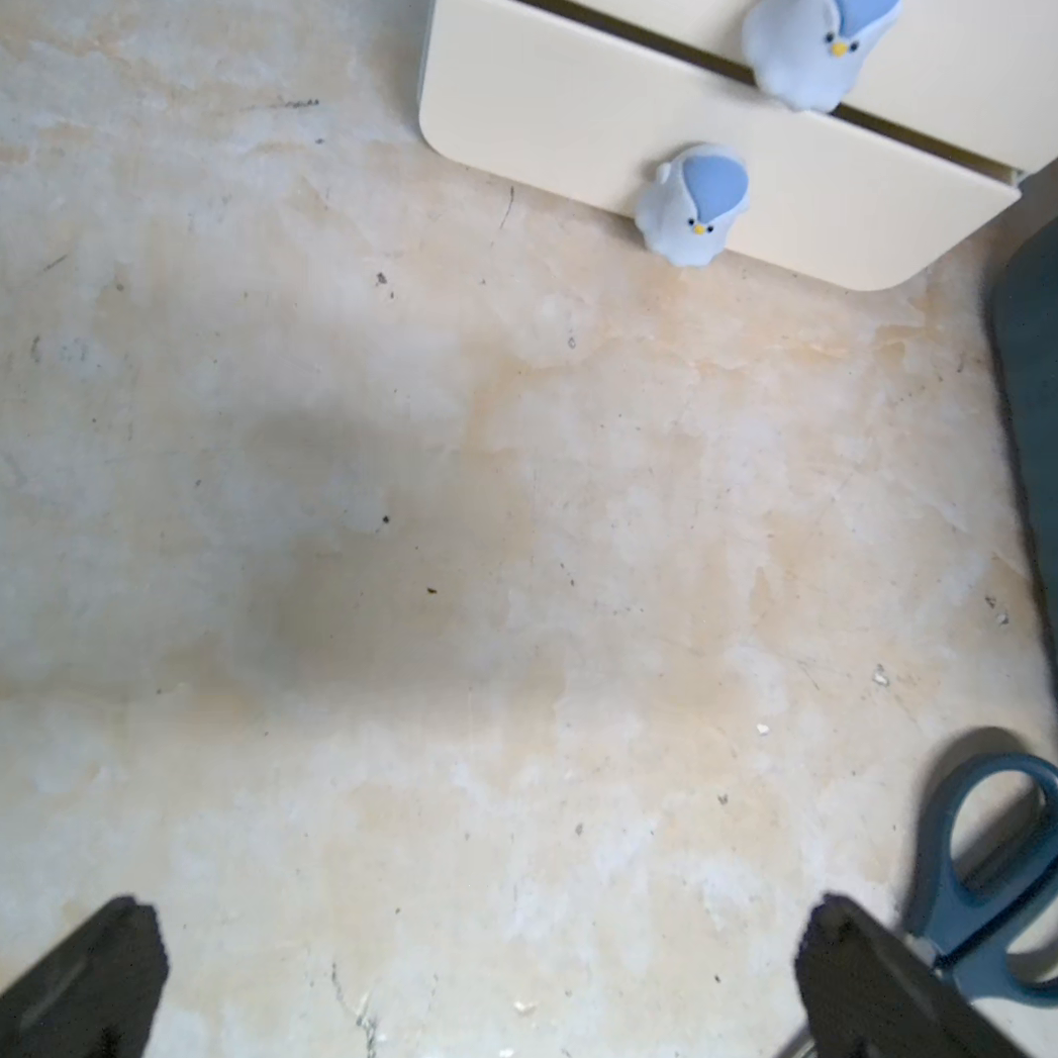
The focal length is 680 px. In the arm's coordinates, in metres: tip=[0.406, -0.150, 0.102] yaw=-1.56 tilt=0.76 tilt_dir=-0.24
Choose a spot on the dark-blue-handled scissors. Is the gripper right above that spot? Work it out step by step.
Dark-blue-handled scissors: pixel (1013, 879)
Going straight down, the gripper lands at: (420, 843)
Error right in the image: about 0.174 m
Error up in the image: about -0.014 m
Image right, in the arm's axes = (cos(yaw), sin(yaw)) = (cos(-1.56), sin(-1.56)) = (0.011, -1.000)
Image up, in the arm's axes = (-sin(yaw), cos(yaw)) = (1.000, 0.011)
Move = error right * image right + error up * image up = 0.174 * (0.011, -1.000) + (-0.014) * (1.000, 0.011) = (-0.012, -0.174) m
Target = tip + move = (0.406, -0.150) + (-0.012, -0.174) = (0.394, -0.324) m
Distance to move = sqrt((-0.012)^2 + (-0.174)^2) = 0.174 m
Lined up (within 0.02 m)? 0.174 >= 0.02, so no
